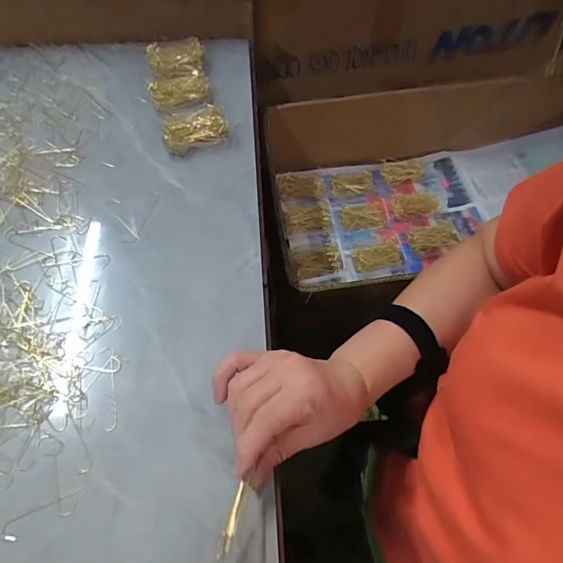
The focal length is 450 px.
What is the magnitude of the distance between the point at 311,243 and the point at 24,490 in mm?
483

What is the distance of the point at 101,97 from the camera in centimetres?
58.3

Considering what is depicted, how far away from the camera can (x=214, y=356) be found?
0.378 meters

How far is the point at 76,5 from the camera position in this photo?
671mm

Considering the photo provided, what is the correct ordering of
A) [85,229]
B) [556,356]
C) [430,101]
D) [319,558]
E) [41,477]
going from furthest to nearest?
[430,101]
[319,558]
[85,229]
[41,477]
[556,356]

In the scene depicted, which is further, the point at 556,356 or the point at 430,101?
the point at 430,101

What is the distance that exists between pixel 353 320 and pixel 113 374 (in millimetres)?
282

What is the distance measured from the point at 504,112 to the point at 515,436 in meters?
0.671

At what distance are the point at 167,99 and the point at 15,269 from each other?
27.5 centimetres

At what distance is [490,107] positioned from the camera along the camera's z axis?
74.0 centimetres

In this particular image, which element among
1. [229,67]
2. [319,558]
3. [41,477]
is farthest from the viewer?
[229,67]

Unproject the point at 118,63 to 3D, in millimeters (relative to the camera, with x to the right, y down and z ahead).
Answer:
(-223, -298, 612)

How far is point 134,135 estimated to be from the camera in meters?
0.533

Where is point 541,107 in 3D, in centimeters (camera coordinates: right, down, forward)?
(43.9, -29.5, 75.7)

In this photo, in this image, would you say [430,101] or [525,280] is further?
[430,101]

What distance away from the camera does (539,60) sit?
86.0 centimetres

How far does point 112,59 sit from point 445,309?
0.550 m

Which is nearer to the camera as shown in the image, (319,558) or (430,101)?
(319,558)

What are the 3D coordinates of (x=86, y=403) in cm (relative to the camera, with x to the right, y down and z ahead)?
(-15.8, 9.9, 36.2)

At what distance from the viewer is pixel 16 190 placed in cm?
48.9

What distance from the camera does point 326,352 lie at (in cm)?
54.0

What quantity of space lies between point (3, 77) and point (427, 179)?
2.148 feet

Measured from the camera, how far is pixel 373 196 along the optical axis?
0.743m
